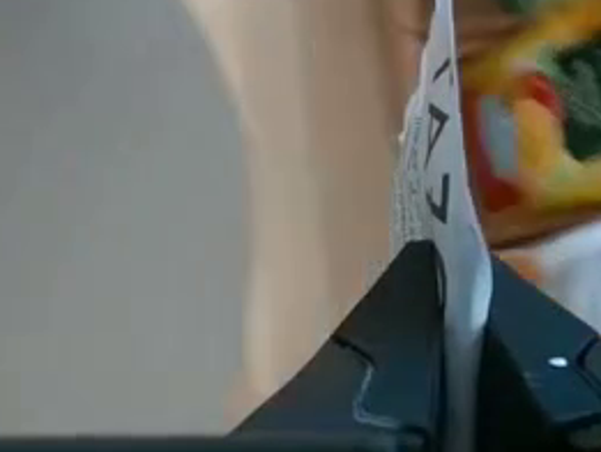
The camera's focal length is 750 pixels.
Of the point at [544, 42] and the white tea packet near [436, 148], the shallower in depth is the white tea packet near [436, 148].
The camera sees the point at [229, 199] at a depth of three hundred eight millimetres.
A straight line from the point at [369, 74] to the white tea packet near [436, 148] would be two hundred twenty-seven millimetres long.
The point at [512, 181] is at a depth of two hundred seventy-two millimetres.
